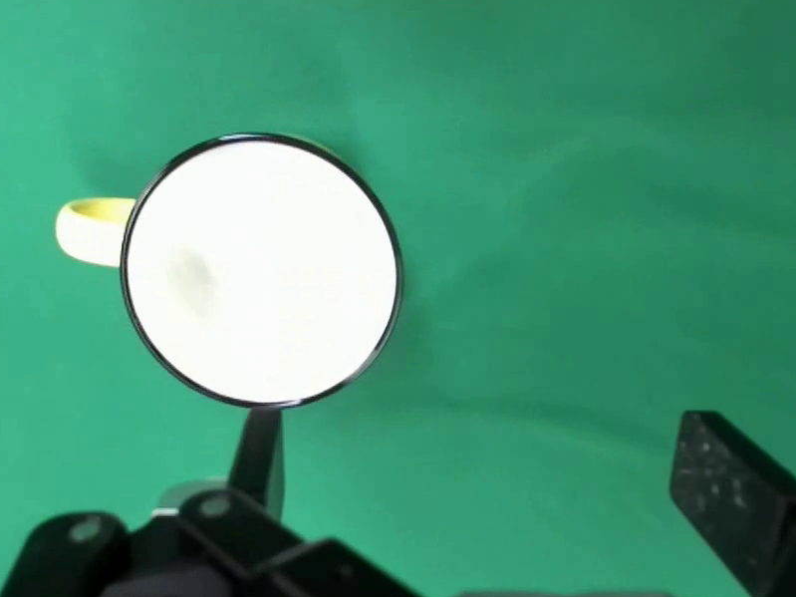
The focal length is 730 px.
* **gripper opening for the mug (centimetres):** 10
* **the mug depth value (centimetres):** 25
